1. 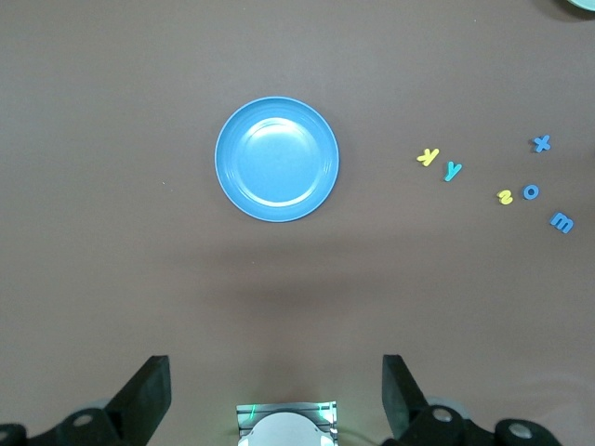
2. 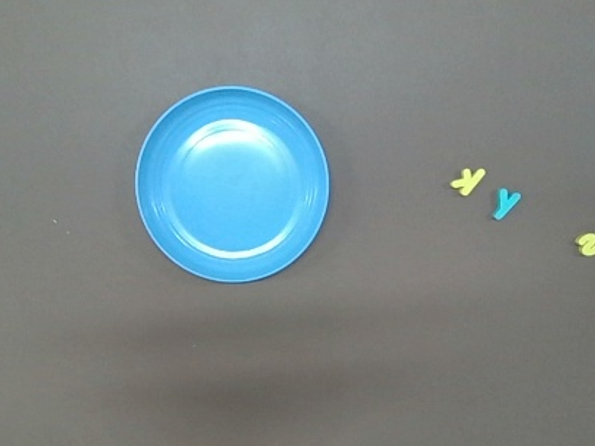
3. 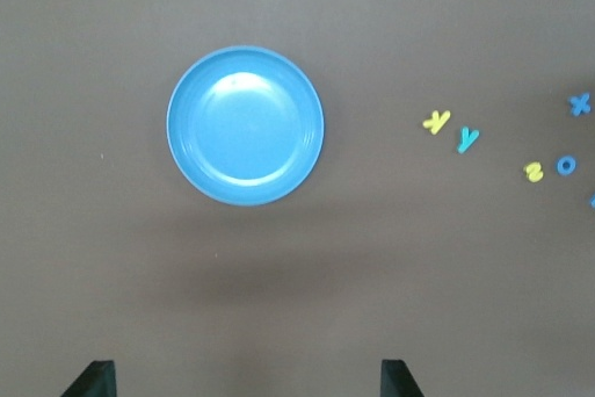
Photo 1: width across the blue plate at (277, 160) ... 20.0 cm
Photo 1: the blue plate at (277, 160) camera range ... 58.9 cm
